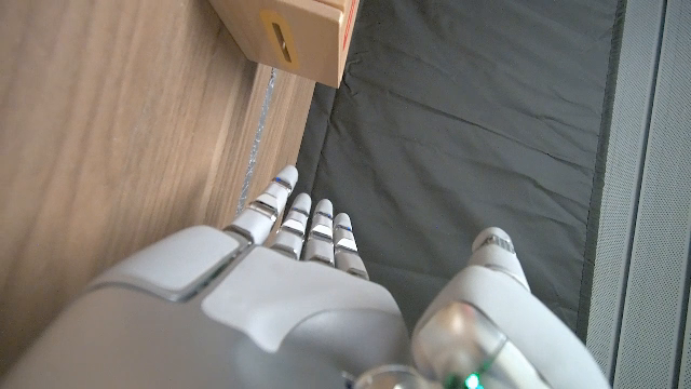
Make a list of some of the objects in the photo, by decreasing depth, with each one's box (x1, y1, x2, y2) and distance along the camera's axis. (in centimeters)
grey mesh panel: [586, 0, 663, 377]; 129.4 cm
black fabric sheet: [296, 0, 617, 328]; 62.3 cm
wooden panel: [245, 70, 315, 203]; 38.2 cm
light wooden box: [209, 0, 358, 88]; 16.3 cm

